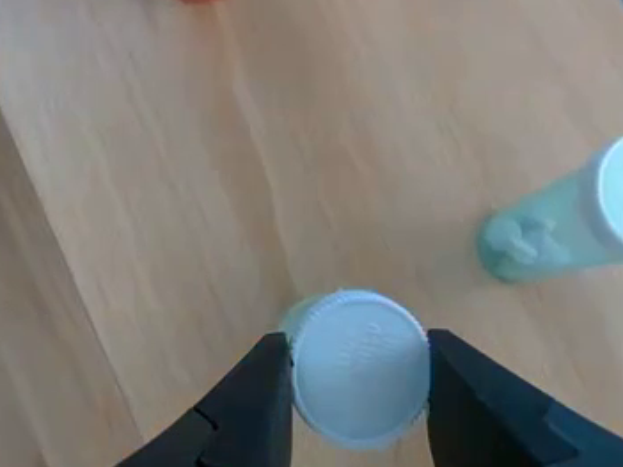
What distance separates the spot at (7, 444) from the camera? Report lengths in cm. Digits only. 27.3
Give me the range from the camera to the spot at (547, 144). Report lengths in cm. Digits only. 18.4
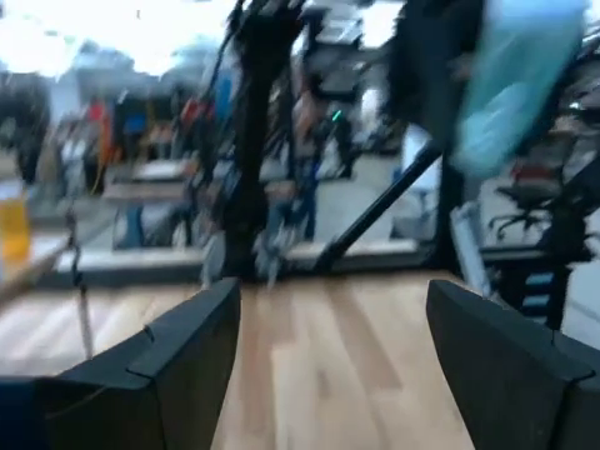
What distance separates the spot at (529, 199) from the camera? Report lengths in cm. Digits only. 354.1
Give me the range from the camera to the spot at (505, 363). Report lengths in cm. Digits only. 7.3
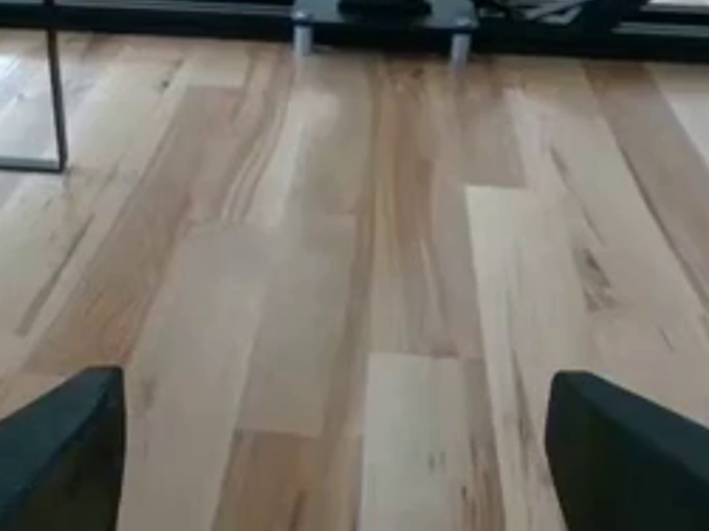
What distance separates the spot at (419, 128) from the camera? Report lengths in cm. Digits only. 52.8
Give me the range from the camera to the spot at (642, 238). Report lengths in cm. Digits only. 43.6
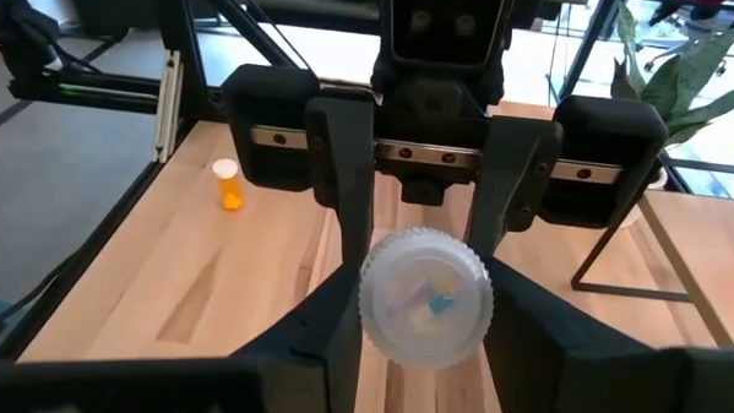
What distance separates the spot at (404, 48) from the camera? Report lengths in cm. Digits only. 16.9
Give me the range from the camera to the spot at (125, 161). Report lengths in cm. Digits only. 167.5
